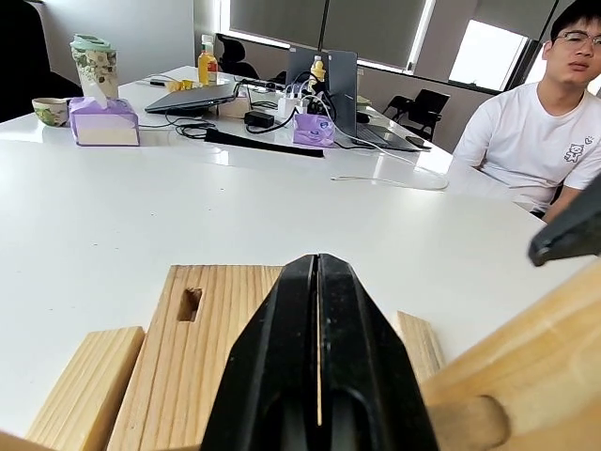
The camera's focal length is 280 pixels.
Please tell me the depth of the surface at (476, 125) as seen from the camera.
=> 1.085 metres
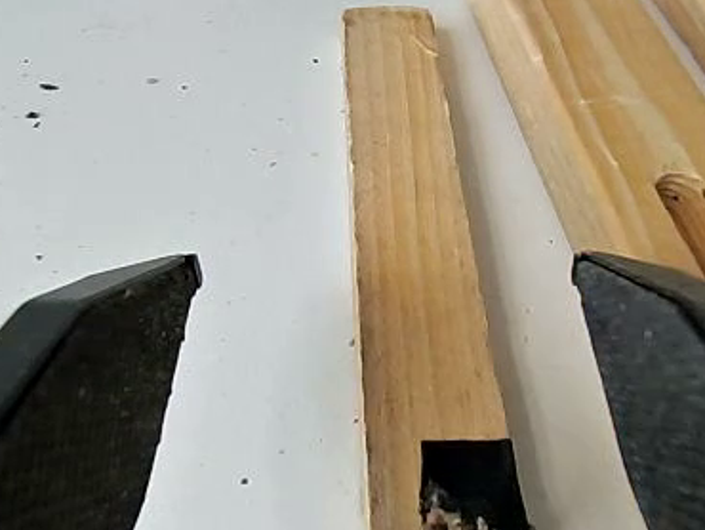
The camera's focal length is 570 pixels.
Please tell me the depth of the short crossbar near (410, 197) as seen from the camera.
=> 0.128 metres
